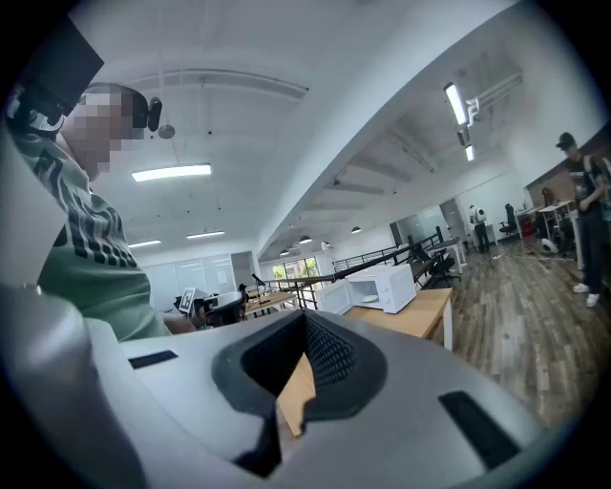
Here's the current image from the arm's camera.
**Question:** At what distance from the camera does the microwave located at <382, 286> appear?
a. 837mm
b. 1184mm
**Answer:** a.

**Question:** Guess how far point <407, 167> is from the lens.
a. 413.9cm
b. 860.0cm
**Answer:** a.

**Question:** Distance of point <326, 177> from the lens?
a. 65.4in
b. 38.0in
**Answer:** a.

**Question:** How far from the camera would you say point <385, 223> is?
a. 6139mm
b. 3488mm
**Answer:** a.

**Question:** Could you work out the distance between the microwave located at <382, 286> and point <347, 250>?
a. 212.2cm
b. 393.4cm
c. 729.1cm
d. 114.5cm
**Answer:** c.

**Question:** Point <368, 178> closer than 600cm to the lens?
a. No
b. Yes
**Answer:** b.

